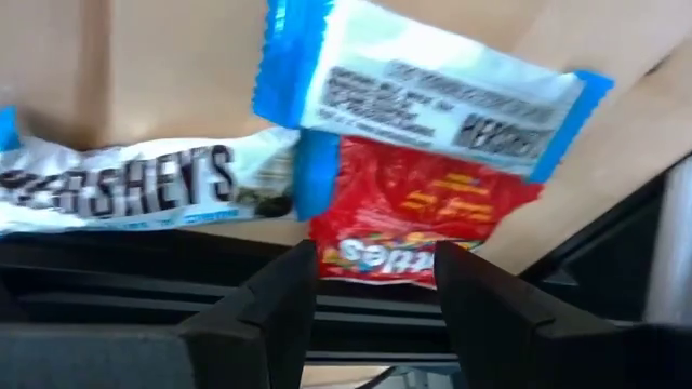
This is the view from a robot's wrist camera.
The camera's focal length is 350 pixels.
Operator: As seen in the frame, should the blue-and-white packet near (433, 98) be carried up or down to reach the red candy packet near (416, 220)?
Robot: down
Operator: Which side should the gripper move toward to increase its distance from the red candy packet near (416, 220)?
Robot: left
